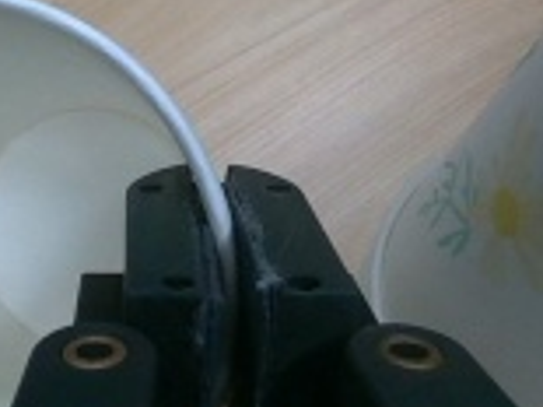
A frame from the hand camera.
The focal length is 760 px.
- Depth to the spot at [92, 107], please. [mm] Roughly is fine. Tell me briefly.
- Maybe 155 millimeters.
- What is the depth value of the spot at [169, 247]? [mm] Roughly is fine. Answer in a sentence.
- Its depth is about 89 millimeters.
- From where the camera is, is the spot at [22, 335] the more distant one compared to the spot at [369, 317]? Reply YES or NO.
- YES.
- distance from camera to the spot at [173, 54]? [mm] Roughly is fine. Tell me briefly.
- Somewhere near 272 millimeters.
